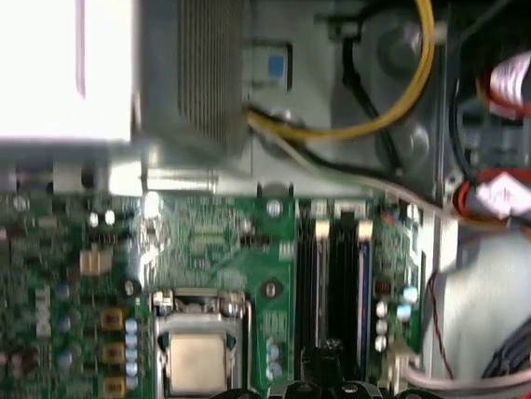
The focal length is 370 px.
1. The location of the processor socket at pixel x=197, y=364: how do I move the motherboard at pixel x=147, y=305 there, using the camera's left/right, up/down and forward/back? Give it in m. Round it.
0.03 m right / 0.03 m down / 0.00 m back
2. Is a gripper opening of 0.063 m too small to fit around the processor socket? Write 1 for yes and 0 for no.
0
